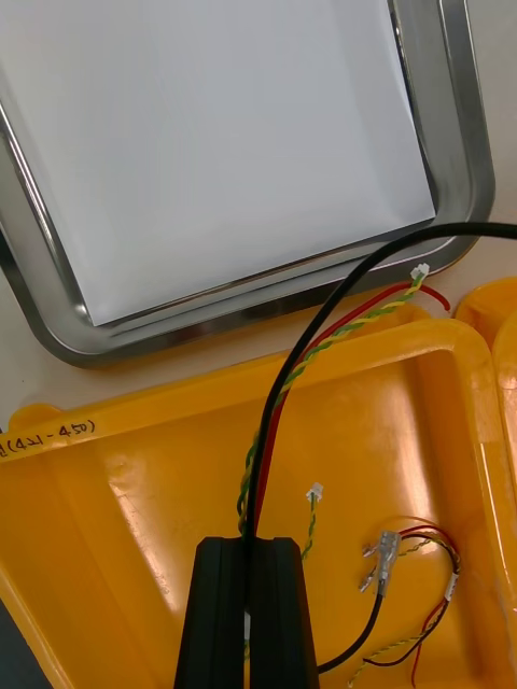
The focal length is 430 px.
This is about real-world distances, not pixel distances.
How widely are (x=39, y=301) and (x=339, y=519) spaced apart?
243mm

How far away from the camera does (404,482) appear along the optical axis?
0.944 feet

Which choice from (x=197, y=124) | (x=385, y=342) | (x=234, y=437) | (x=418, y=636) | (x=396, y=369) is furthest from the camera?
(x=418, y=636)

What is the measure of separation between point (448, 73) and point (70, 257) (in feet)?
0.727

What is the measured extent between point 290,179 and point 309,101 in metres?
0.040

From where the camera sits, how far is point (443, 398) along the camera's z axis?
229 mm

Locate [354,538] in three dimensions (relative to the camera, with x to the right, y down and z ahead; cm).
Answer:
(7.6, 14.0, 30.3)

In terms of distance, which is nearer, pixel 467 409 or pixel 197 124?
pixel 467 409

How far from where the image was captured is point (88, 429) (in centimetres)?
21.9

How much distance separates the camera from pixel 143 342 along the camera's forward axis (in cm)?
24.2

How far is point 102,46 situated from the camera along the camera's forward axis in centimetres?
22.3

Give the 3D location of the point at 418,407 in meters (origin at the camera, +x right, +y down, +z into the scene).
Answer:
(0.108, 0.041, 0.271)

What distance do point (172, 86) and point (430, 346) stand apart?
0.188m

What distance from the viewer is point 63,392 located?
0.293 meters

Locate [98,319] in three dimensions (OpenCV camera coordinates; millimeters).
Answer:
(-94, -16, 266)

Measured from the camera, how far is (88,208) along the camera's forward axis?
0.816 ft

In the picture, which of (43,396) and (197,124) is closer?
(197,124)

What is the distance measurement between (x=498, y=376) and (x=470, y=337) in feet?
0.078

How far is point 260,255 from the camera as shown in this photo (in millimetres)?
248

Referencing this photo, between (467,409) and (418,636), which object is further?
(418,636)

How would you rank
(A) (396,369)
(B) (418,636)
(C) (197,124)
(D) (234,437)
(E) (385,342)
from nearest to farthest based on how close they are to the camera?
(E) (385,342)
(C) (197,124)
(A) (396,369)
(D) (234,437)
(B) (418,636)

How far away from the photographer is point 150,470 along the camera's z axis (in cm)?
30.2

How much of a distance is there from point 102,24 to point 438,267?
215 mm
